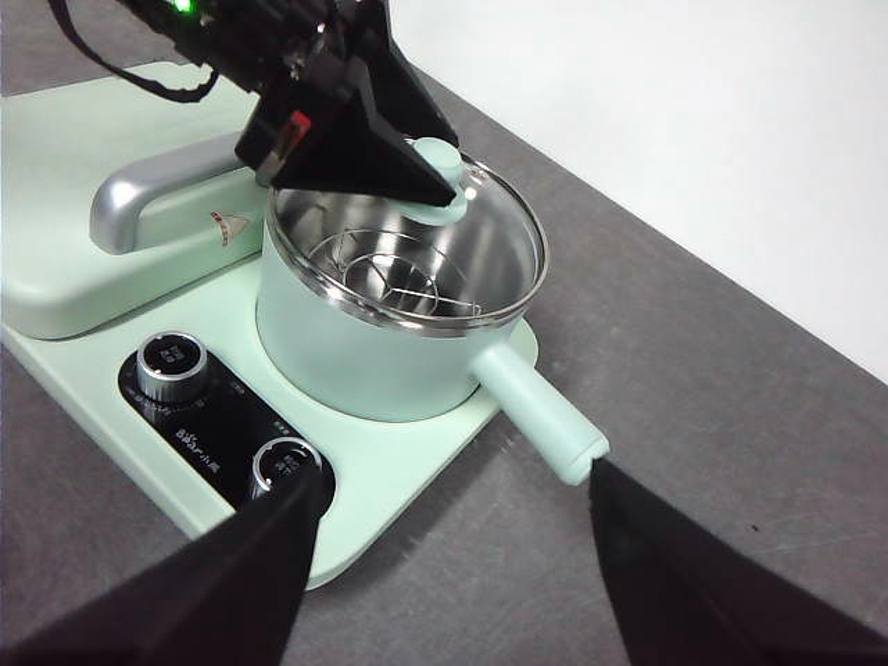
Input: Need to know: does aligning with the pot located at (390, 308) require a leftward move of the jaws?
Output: Yes.
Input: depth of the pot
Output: 11.6 inches.
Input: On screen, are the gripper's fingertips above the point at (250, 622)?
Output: Yes.
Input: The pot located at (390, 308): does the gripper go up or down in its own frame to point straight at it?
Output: Down.
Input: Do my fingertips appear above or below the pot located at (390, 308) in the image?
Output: Below.
